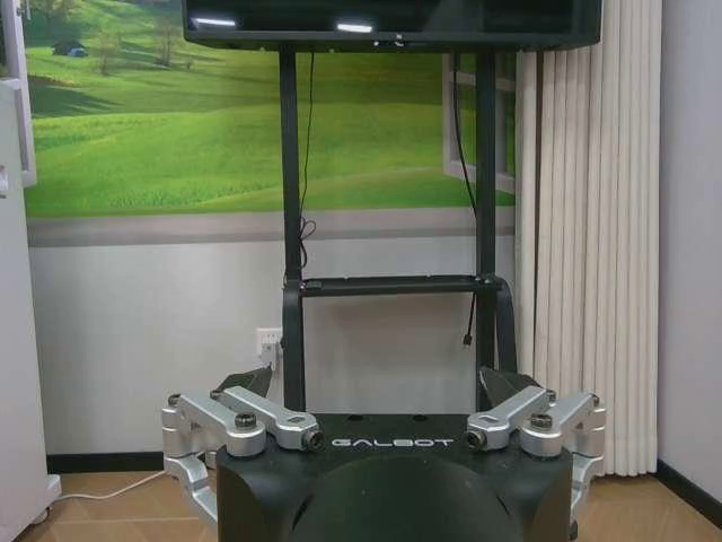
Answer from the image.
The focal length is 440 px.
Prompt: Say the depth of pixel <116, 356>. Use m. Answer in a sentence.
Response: The camera sees pixel <116, 356> at a depth of 1.31 m.

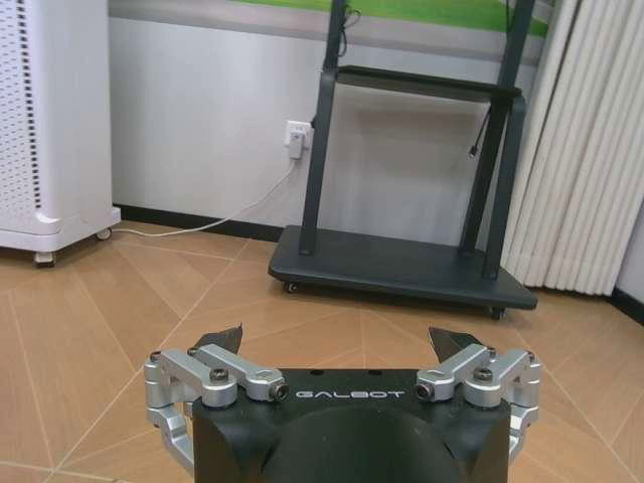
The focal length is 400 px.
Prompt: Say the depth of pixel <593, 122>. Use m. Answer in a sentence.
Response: The camera sees pixel <593, 122> at a depth of 1.13 m.

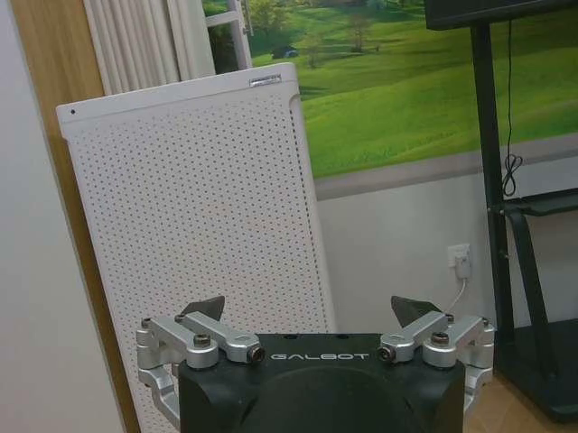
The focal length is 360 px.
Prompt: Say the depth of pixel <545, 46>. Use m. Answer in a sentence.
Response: The camera sees pixel <545, 46> at a depth of 1.23 m.

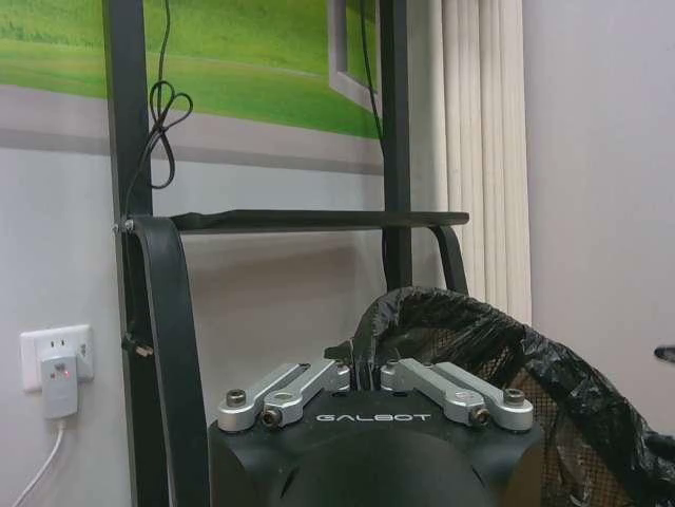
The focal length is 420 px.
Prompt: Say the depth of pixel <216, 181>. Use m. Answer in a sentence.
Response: The camera sees pixel <216, 181> at a depth of 0.75 m.

